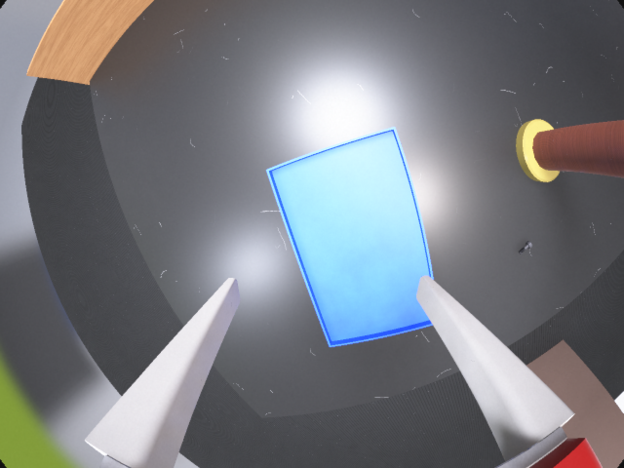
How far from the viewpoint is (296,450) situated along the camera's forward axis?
1561 millimetres

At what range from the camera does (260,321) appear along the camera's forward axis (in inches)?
14.61

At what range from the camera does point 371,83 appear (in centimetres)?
25.7

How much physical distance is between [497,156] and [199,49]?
0.483m

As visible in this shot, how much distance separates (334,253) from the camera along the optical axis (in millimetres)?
316

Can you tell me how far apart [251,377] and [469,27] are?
721 millimetres

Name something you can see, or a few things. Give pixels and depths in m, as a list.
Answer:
- tray (357, 236): 0.305 m
- bolt (526, 247): 0.251 m

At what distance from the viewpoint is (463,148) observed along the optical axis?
0.252 m

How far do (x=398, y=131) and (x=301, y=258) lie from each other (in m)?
0.211

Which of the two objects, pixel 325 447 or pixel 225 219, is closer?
pixel 225 219

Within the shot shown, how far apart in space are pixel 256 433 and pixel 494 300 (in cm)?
226.2

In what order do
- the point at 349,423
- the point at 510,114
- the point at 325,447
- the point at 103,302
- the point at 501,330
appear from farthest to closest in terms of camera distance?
the point at 103,302
the point at 325,447
the point at 349,423
the point at 501,330
the point at 510,114

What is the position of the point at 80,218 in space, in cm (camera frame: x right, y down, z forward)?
(-210.0, -13.7, 144.4)

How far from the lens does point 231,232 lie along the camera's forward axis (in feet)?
1.125

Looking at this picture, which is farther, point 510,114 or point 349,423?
point 349,423

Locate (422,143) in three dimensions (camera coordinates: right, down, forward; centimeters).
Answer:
(13.9, -11.3, 26.3)

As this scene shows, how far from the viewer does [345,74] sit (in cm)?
26.0

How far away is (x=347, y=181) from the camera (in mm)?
291
